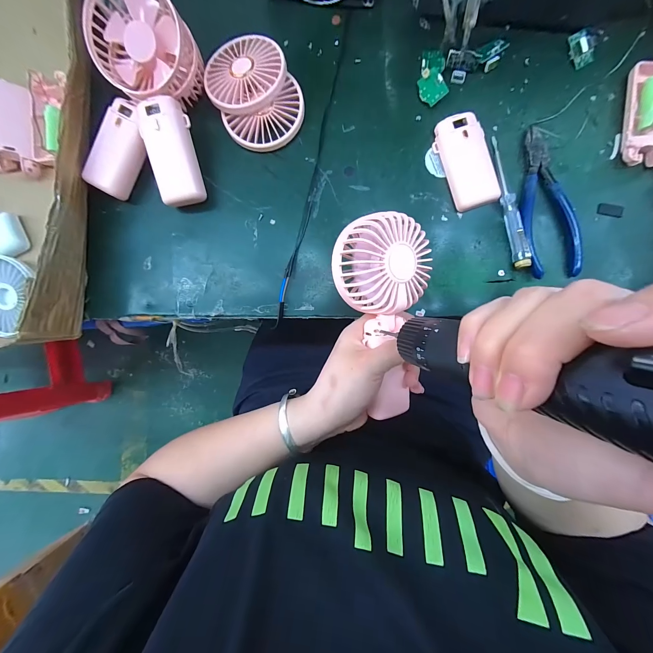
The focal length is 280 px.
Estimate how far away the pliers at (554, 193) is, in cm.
28.2
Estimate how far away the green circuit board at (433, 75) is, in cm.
29.0
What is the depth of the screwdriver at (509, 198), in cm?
28.2
